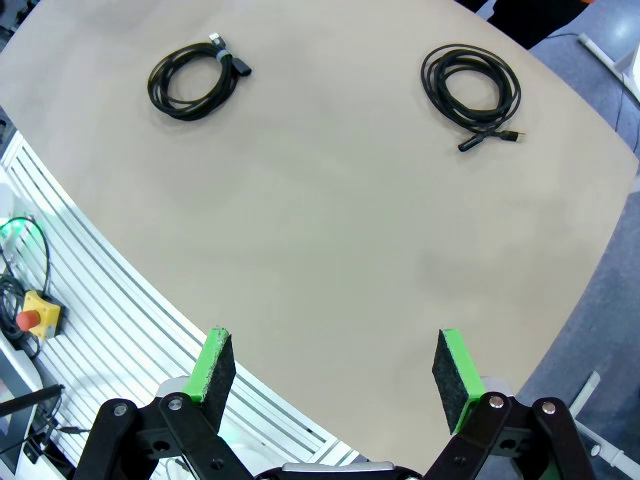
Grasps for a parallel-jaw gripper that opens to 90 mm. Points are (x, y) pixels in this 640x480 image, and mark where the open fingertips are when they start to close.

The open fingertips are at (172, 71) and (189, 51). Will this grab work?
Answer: No

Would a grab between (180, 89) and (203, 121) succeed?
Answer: No

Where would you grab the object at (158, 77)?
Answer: [[155, 115], [182, 92]]

